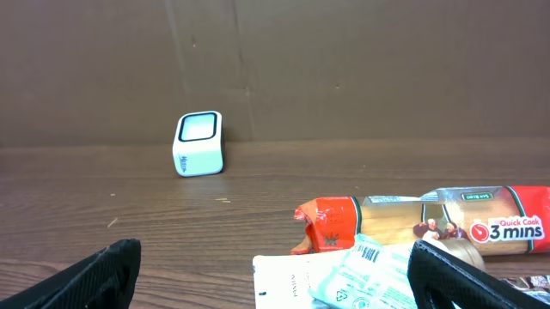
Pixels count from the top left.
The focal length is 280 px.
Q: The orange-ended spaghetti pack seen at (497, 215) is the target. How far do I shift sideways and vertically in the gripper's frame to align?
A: Right by 24.2 cm, down by 11.5 cm.
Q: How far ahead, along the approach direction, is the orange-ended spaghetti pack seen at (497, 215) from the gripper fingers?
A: 17.4 cm.
